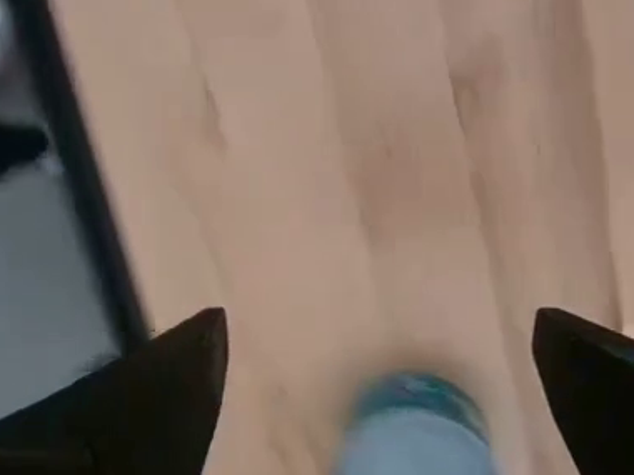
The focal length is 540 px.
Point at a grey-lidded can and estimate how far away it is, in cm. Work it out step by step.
Position in the image: (414, 467)
Edges: (341, 452), (491, 452)
Size in pixels = 491 - 341 = 150 px
Real size ~ 5.3 cm
Depth = focal length * real size / size in pixels = 540 * 5.3 / 150 = 19.1 cm
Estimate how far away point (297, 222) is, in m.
0.215
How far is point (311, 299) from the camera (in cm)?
21.9
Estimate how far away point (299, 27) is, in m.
0.203
